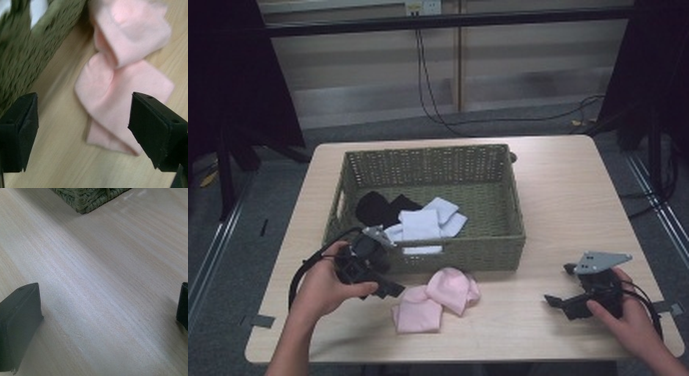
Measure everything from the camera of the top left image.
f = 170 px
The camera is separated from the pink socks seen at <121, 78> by 17 cm.
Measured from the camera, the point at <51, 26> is 11 cm away.
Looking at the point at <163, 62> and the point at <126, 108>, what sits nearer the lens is the point at <126, 108>.
